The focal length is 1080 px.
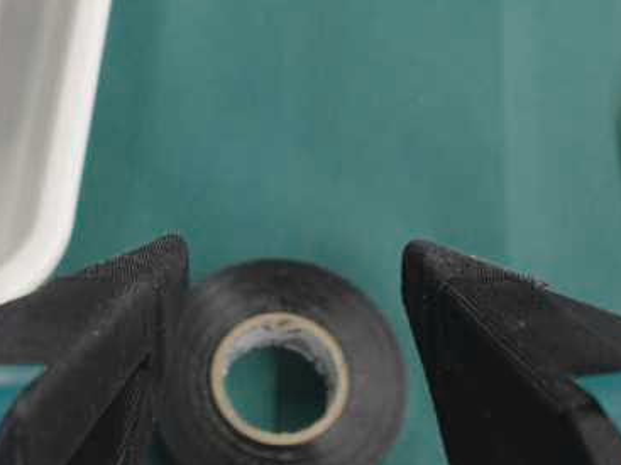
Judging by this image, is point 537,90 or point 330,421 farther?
point 537,90

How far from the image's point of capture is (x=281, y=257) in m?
0.32

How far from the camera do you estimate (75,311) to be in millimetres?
124

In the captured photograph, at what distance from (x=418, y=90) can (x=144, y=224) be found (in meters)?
0.10

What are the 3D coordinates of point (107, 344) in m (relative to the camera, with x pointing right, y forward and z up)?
(-0.024, 0.126, -0.013)

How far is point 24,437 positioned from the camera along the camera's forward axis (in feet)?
0.33

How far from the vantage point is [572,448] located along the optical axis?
90mm

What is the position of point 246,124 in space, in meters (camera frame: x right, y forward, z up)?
(-0.020, 0.340, 0.034)

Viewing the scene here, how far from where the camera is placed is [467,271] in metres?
0.14

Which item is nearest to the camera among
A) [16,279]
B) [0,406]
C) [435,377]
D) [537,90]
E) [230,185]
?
[0,406]

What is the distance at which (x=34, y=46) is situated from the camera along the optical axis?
1.110 ft

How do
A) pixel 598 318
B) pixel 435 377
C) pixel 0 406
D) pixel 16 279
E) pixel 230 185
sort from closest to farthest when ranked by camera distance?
pixel 0 406 < pixel 598 318 < pixel 435 377 < pixel 16 279 < pixel 230 185

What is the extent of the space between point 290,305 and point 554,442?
0.20m

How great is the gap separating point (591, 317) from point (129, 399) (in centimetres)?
6.0

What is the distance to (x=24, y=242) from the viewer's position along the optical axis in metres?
0.27

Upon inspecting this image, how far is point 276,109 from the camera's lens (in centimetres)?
34.4

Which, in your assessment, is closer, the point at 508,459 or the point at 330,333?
the point at 508,459

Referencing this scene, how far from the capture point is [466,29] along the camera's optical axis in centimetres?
37.1

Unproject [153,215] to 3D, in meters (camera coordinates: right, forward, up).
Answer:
(-0.047, 0.320, 0.005)

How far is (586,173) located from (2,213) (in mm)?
184

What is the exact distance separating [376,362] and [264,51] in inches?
4.65

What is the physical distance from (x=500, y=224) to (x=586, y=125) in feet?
0.17
